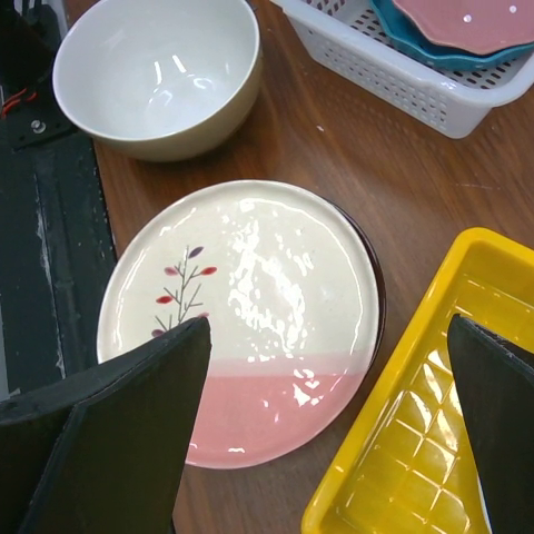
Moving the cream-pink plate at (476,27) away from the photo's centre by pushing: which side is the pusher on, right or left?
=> Left.
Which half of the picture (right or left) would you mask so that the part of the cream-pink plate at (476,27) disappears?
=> Right.
